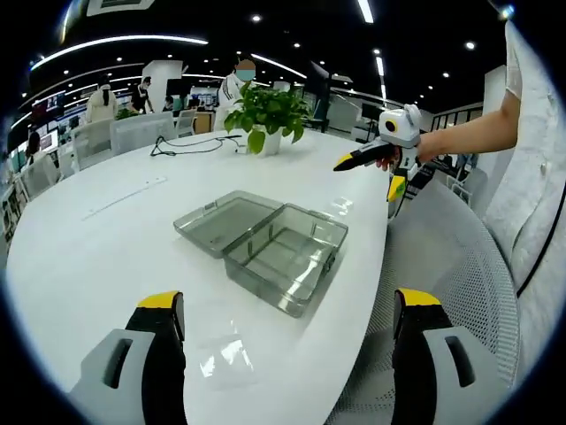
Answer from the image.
Q1. Please tell me the depth of the box seen at (278, 252) as seen from the camera. Measure in centimetres.
A1. approximately 27.9 centimetres

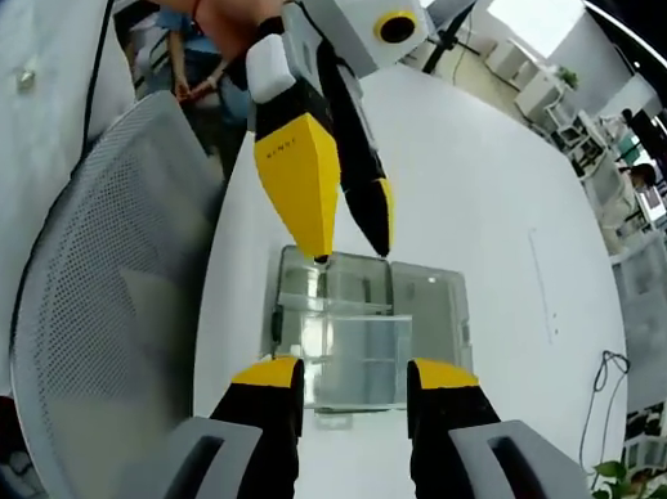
Q2. Please tell me the depth of the point at (564, 194) as seen from the camera. Measure in centimetres.
A2. approximately 62.6 centimetres

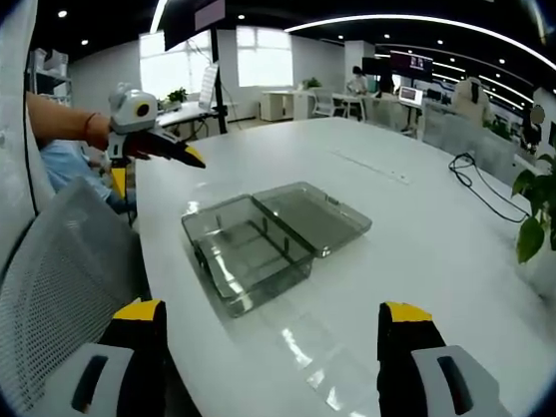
Q3. Please tell me the depth of the box seen at (264, 237) as seen from the camera. Measure in centimetres.
A3. approximately 31.1 centimetres

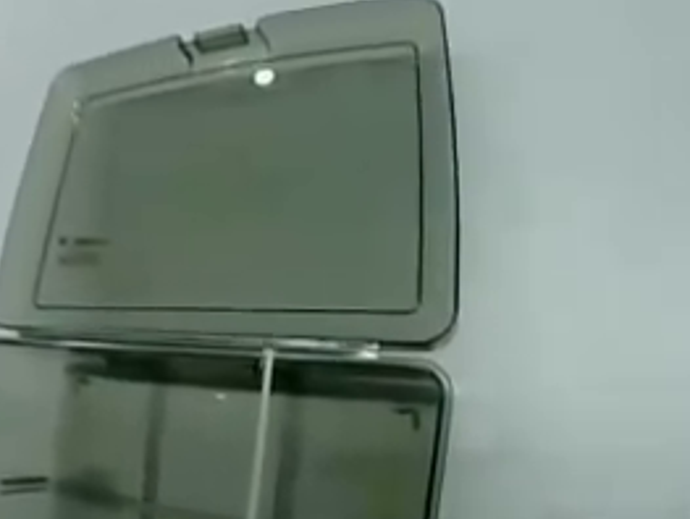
Q4. Please tell me the depth of the point at (161, 213) as seen from the camera. Measure in centimetres.
A4. approximately 18.1 centimetres

